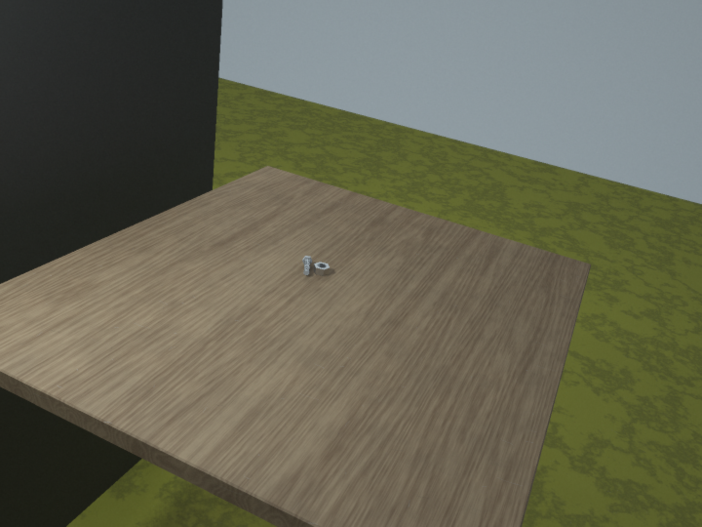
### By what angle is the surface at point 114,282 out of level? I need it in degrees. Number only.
0

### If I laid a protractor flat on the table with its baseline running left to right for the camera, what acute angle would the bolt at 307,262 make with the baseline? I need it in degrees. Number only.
88

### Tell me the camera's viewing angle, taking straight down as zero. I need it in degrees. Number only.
63

